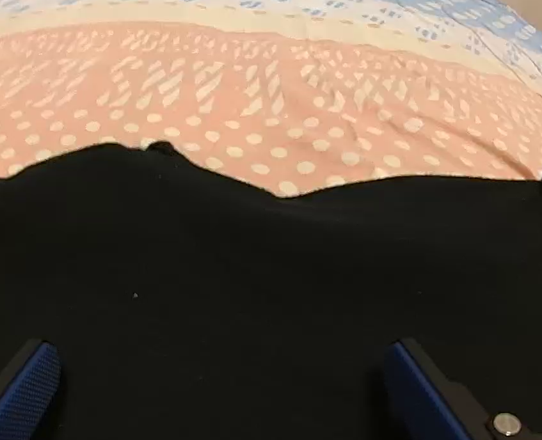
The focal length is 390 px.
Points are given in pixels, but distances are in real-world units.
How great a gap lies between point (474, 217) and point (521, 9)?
2212 millimetres

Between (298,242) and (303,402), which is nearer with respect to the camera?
(303,402)

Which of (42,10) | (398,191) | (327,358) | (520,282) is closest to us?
(327,358)

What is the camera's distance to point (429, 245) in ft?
0.493

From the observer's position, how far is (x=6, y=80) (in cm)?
24.8

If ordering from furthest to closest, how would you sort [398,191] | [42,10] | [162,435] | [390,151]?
1. [42,10]
2. [390,151]
3. [398,191]
4. [162,435]

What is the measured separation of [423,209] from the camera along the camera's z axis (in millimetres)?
169

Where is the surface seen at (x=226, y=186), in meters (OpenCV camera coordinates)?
(-0.018, -0.014, 0.157)

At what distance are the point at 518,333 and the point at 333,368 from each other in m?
0.080

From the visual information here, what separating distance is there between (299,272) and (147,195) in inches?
2.56

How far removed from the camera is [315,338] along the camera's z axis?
12.2 cm

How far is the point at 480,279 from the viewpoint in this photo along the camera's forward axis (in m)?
0.143

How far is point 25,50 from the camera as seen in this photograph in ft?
0.929

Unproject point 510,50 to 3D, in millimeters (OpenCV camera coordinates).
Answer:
(389, -266, 497)

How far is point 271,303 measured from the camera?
0.422 feet

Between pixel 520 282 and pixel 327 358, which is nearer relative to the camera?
pixel 327 358

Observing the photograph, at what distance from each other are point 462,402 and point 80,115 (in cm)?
24.4

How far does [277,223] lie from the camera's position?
14.7cm

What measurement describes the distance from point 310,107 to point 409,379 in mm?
195

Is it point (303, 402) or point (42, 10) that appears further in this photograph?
point (42, 10)

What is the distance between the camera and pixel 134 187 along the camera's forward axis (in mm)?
148

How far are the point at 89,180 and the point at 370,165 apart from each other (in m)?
0.142

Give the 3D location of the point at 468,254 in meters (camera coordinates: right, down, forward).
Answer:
(0.084, 0.014, 0.151)
